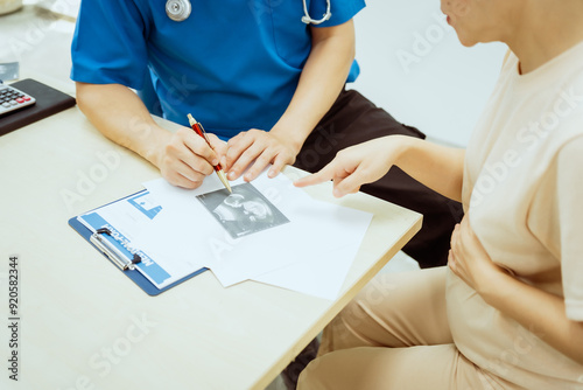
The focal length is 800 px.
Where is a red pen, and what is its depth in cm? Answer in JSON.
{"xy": [203, 134], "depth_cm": 133.4}
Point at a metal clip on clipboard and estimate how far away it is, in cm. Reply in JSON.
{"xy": [113, 251], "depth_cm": 115.1}
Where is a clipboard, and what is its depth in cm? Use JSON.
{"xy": [123, 253], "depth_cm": 114.6}
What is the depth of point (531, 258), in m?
1.085
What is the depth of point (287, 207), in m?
1.247
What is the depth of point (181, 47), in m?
1.472
